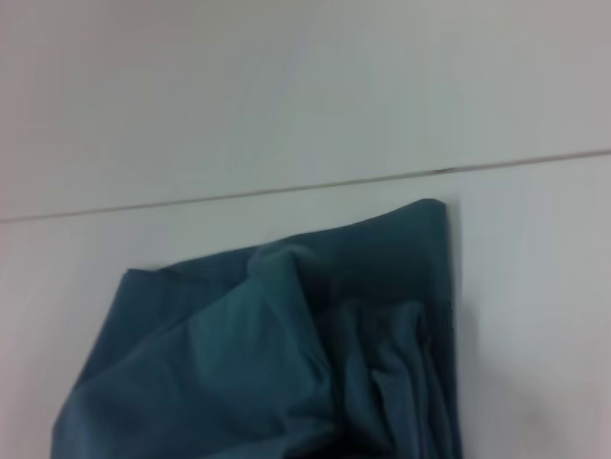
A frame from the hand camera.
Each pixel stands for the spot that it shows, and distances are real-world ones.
Distance (the spot at [290, 55], the spot at [244, 432]) - 0.324 m
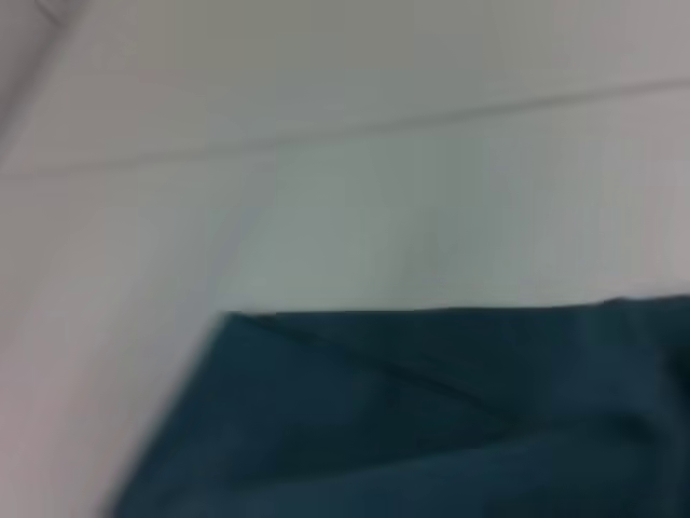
Distance (the spot at [423, 186], the spot at [640, 41]) - 0.136 m
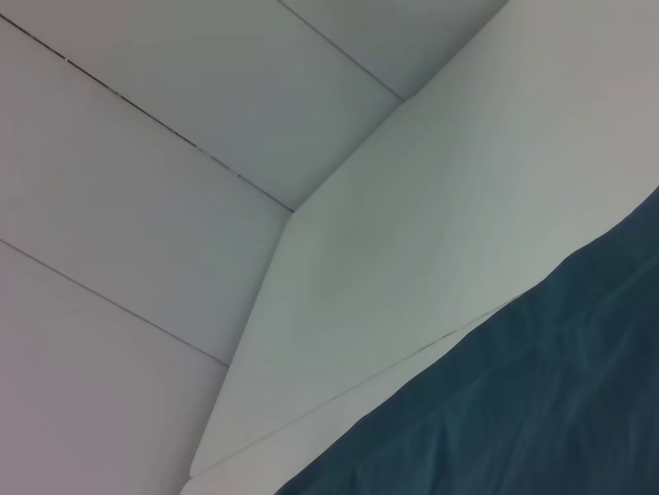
Distance (the spot at [552, 354], the spot at [571, 285]) - 0.054 m
